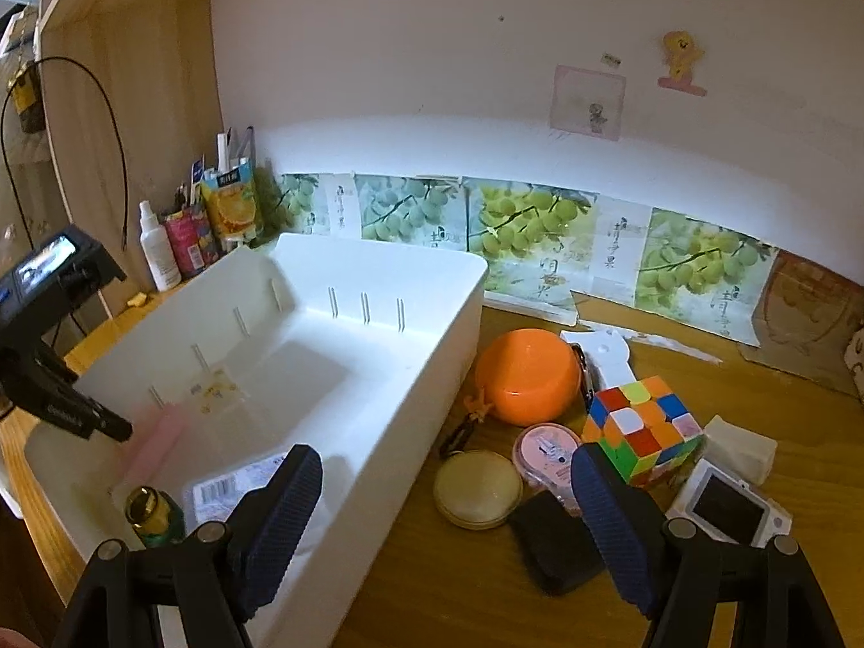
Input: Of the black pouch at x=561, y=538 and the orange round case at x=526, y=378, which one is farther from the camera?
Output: orange round case
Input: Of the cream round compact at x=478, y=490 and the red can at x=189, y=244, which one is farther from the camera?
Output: red can
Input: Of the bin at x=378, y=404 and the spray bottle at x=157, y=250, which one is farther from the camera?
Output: spray bottle
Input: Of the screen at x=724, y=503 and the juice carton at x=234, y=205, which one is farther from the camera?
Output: juice carton
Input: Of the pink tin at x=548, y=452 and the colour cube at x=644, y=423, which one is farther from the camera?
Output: pink tin
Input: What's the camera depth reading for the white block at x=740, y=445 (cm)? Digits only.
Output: 20.9
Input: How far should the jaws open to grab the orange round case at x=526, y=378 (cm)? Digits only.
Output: 7.6
